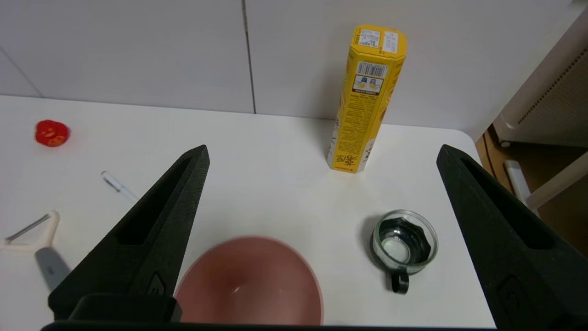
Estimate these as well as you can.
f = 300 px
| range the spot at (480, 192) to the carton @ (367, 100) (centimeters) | 28.1 |
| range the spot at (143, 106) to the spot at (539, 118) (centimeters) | 147.1 |
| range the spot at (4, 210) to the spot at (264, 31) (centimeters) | 45.1 |
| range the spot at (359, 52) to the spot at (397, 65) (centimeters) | 4.4 |
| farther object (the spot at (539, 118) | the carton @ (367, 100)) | spot at (539, 118) |
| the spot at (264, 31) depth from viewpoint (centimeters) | 41.5 |
